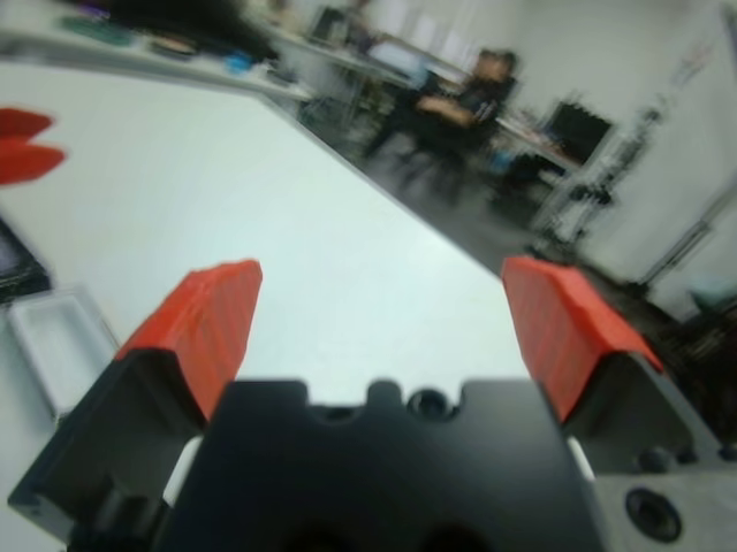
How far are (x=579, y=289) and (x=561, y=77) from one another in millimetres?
4035

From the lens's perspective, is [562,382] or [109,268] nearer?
[562,382]

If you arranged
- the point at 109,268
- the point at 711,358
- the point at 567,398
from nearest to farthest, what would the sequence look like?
the point at 567,398, the point at 109,268, the point at 711,358

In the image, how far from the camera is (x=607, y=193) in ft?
8.134

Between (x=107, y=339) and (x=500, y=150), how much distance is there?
378.5 cm

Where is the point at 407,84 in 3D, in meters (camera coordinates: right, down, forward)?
(0.215, -1.681, 2.697)

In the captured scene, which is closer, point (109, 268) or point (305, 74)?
point (109, 268)

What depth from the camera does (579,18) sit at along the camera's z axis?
9.876ft

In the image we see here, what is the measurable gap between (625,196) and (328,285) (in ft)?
10.296

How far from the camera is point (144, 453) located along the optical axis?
2.72 inches

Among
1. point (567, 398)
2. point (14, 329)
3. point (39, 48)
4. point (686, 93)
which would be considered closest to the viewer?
point (567, 398)

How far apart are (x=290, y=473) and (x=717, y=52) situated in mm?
3539

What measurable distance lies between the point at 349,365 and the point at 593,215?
2882 millimetres

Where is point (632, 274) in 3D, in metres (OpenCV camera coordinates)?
(2.038, -0.191, 2.756)

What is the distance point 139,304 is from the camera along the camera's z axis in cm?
28.9

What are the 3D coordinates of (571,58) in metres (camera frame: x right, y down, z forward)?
(1.751, -2.192, 3.098)

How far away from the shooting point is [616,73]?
2891mm

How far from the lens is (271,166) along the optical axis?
24.30 inches

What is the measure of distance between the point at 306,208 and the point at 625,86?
3585 mm

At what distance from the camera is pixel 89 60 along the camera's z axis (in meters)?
0.739

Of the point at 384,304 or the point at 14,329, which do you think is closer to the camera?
the point at 14,329

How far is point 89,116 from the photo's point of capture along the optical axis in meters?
0.496

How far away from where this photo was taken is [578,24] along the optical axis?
9.918 feet
